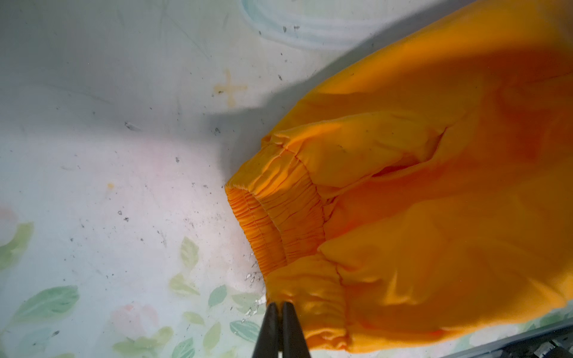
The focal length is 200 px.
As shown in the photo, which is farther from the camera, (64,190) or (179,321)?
(179,321)

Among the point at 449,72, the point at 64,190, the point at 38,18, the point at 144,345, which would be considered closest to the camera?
the point at 38,18

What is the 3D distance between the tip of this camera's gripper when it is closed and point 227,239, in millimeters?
108

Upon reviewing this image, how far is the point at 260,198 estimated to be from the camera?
5.82 inches

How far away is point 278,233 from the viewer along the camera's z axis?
163mm

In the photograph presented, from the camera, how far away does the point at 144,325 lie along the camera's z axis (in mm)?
199

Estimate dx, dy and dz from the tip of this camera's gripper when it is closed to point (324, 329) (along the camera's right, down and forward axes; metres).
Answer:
(0.026, 0.019, 0.017)

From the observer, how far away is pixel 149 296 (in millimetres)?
190

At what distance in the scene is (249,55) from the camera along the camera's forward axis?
0.148 m

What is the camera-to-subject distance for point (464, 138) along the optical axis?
17.9 centimetres

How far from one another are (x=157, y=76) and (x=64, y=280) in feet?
0.574

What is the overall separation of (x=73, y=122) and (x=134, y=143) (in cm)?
3.7

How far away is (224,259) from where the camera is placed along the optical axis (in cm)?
19.6

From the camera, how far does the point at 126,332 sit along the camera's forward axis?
0.647 ft

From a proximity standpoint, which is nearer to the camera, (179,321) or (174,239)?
(174,239)

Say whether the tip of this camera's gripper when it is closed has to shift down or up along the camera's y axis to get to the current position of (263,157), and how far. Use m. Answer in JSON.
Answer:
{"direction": "up", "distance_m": 0.076}

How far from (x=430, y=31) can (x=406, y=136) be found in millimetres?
77

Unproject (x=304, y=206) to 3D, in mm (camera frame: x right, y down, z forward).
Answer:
(20, 10, 162)

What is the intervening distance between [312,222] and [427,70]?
15.4 centimetres

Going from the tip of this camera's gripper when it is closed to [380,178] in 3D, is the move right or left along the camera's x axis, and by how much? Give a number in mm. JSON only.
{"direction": "right", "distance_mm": 89}

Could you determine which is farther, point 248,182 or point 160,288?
point 160,288

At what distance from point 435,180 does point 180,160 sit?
0.719 feet

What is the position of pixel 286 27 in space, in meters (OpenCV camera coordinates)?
(0.005, -0.114, 0.148)

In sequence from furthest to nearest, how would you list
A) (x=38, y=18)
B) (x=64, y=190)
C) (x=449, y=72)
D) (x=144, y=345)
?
(x=144, y=345)
(x=449, y=72)
(x=64, y=190)
(x=38, y=18)

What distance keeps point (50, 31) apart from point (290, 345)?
20.4 cm

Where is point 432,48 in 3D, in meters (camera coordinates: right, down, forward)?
(0.123, -0.109, 0.162)

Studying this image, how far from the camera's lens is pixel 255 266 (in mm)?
207
